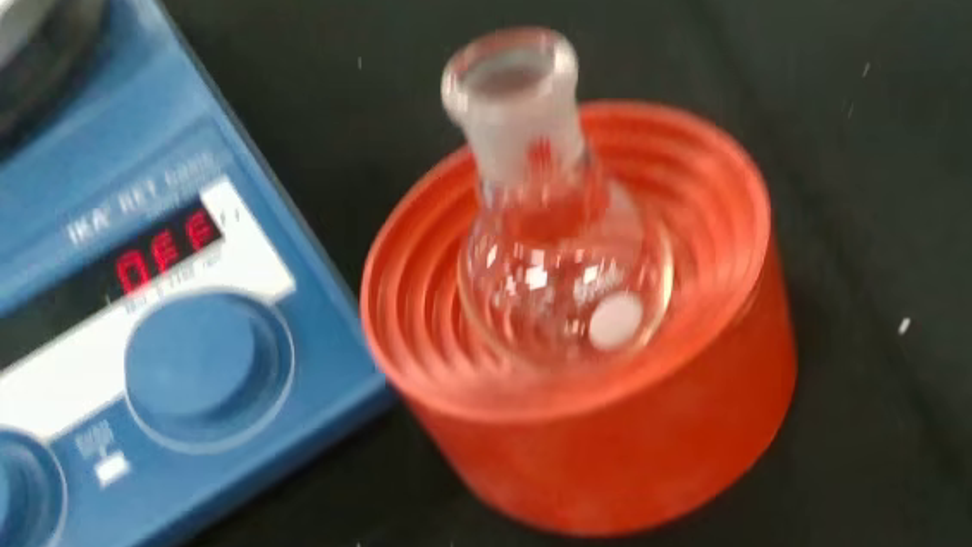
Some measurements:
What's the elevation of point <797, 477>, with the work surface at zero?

roughly 0.0 inches

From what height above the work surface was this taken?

roughly 8.4 inches

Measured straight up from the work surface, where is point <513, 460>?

roughly 1.3 inches

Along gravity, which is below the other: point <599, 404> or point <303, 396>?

point <303, 396>

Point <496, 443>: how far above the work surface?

roughly 1.5 inches

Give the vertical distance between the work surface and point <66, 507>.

roughly 1.1 inches

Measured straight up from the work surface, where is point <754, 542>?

roughly 0.0 inches

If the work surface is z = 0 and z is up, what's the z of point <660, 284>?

roughly 1.6 inches

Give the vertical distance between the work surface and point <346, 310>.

roughly 1.2 inches

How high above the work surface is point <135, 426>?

roughly 1.2 inches

